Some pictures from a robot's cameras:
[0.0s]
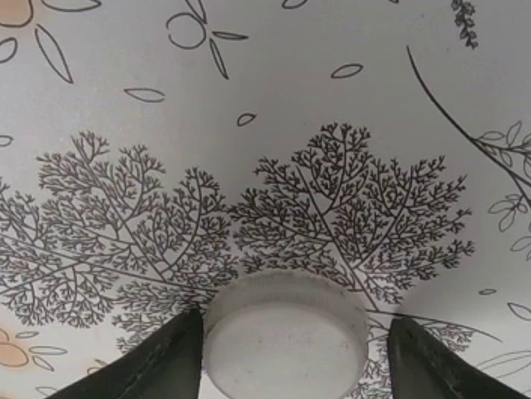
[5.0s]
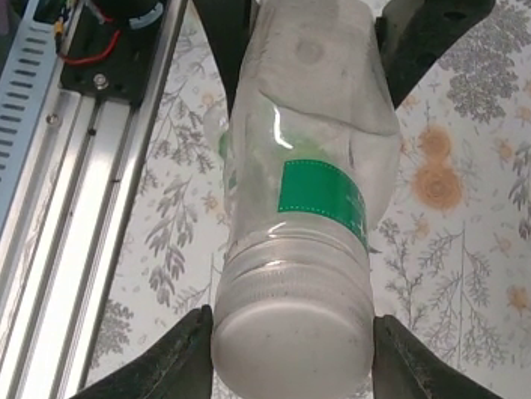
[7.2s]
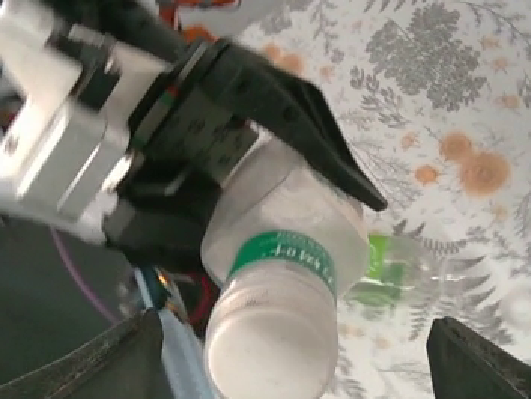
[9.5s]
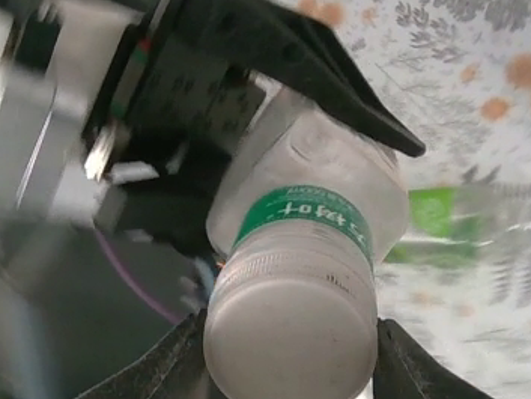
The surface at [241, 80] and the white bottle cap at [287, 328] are 16.6 cm apart.
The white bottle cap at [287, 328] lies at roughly 12.5 cm from the camera.
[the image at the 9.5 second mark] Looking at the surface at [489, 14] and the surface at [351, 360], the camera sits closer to the surface at [351, 360].
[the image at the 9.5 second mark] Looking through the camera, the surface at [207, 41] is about 20.5 cm away.
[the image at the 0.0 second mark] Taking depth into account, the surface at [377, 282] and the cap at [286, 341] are 2.5 cm apart.
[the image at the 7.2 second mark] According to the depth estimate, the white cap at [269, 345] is 16.7 cm from the camera.
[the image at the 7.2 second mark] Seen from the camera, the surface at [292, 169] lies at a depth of 24.3 cm.
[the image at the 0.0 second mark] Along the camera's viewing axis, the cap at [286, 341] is 13.7 cm out.
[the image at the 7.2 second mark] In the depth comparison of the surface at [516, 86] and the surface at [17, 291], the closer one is the surface at [516, 86].
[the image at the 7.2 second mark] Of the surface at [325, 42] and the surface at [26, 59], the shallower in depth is the surface at [26, 59].
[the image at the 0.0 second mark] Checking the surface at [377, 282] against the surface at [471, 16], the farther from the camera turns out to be the surface at [377, 282].
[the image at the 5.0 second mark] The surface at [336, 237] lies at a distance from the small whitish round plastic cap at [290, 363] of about 3.4 cm.
